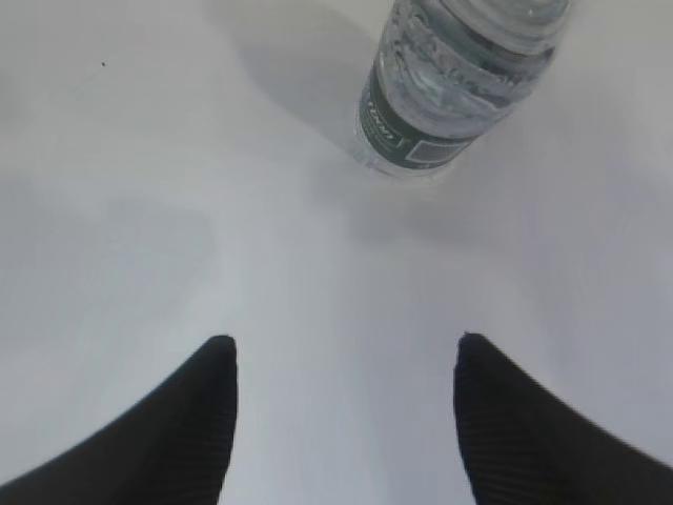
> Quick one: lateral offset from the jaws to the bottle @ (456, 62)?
Right 1.3 inches.
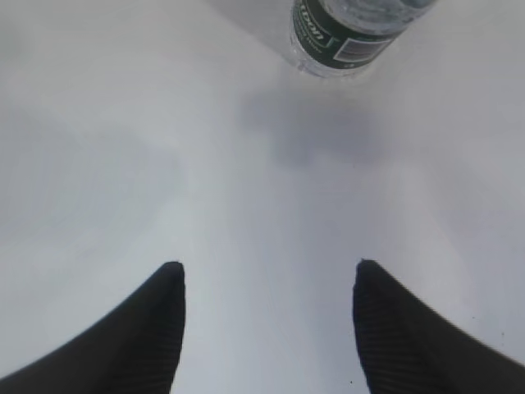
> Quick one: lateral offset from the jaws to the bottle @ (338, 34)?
Right 1.2 inches.
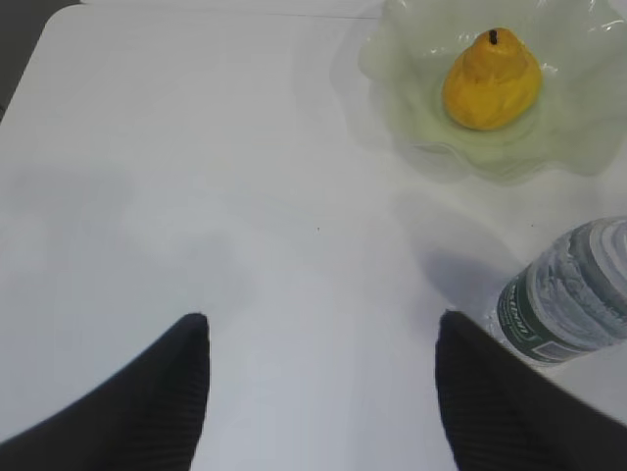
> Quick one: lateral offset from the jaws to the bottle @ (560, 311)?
Right 4.7 inches.
